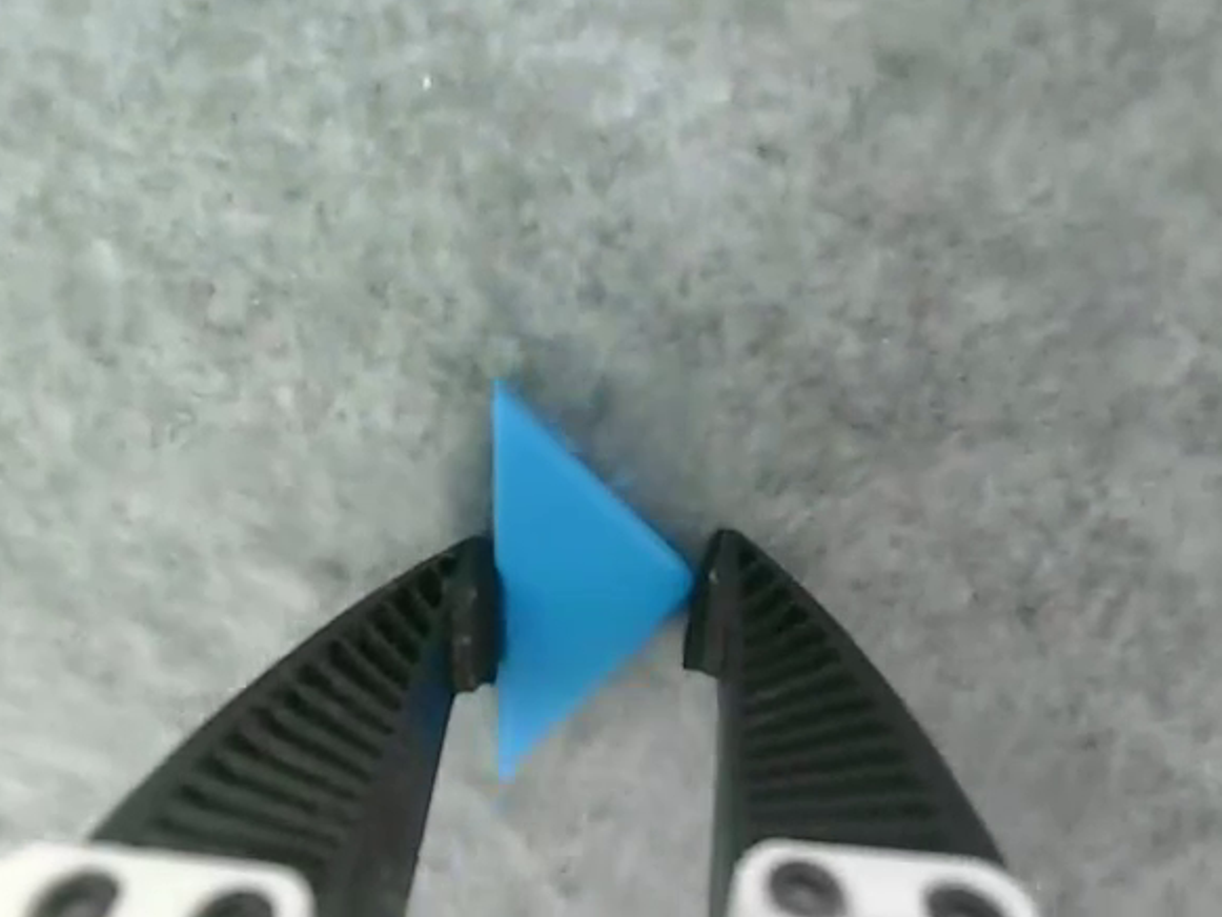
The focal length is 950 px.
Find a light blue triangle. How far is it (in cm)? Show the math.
Position in the image: (562, 526)
Edges: (502, 579), (691, 575)
Apparent size = √((691 - 502)² + (579 - 575)²) = 189 px
Actual size ≈ 2.3 cm
Distance = focal length × actual size / apparent size = 950 × 2.3 / 189 = 11.6 cm
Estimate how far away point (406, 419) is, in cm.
11.8
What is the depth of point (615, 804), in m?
0.131
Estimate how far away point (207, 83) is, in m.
0.108
